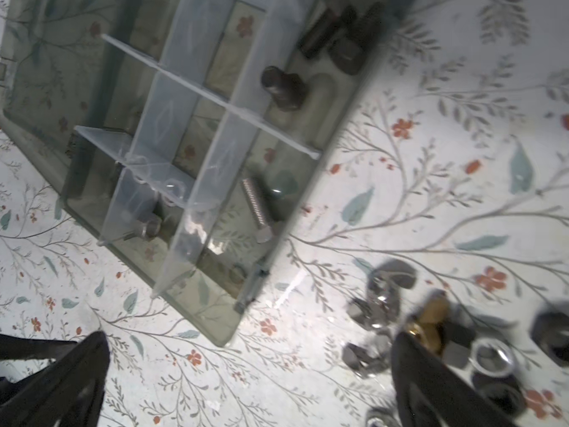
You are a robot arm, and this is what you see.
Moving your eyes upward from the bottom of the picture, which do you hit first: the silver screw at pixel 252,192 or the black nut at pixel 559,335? the black nut
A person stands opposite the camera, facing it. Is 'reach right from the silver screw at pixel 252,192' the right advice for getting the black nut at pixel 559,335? no
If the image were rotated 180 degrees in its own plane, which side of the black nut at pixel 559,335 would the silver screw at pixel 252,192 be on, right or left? right
